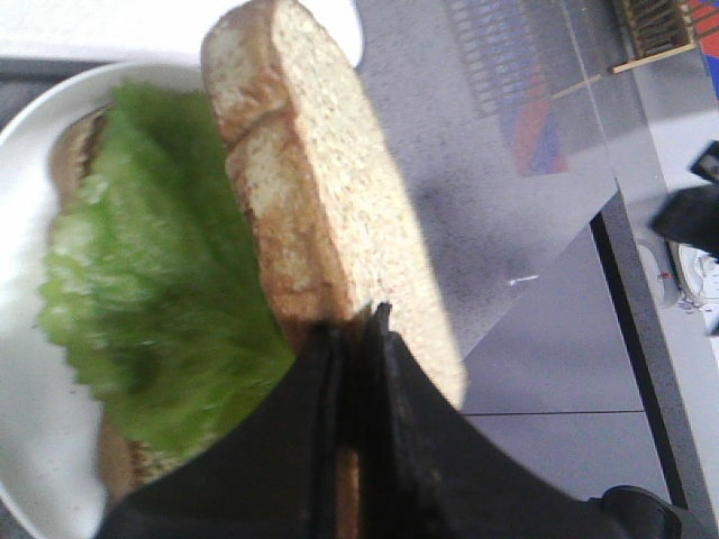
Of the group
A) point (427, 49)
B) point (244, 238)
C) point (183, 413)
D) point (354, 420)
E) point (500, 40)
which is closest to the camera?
point (354, 420)

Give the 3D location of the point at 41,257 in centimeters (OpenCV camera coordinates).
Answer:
(-9.5, 0.4, 16.5)

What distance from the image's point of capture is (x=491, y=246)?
446 millimetres

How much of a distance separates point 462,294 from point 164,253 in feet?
0.858

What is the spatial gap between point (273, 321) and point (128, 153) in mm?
65

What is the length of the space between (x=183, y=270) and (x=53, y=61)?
3.28 inches

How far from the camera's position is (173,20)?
224 mm

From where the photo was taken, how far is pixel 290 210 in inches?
4.66

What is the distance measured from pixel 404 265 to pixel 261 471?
0.104 meters

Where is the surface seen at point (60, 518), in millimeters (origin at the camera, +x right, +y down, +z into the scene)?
(-79, 72, 146)

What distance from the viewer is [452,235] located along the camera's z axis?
1.288 ft

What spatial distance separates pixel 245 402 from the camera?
156 millimetres

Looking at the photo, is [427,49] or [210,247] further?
[427,49]

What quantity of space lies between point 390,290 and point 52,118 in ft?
0.373

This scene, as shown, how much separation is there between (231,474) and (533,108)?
62.6 cm

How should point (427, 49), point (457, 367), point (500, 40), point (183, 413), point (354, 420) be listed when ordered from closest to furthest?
1. point (354, 420)
2. point (183, 413)
3. point (457, 367)
4. point (427, 49)
5. point (500, 40)

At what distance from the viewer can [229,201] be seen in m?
0.171

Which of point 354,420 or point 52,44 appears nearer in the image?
point 354,420

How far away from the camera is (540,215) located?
567 millimetres

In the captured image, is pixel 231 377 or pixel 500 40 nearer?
pixel 231 377

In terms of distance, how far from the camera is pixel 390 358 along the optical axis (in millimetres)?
104

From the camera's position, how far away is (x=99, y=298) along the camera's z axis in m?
0.155

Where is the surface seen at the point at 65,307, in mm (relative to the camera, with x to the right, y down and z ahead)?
(-80, 17, 151)
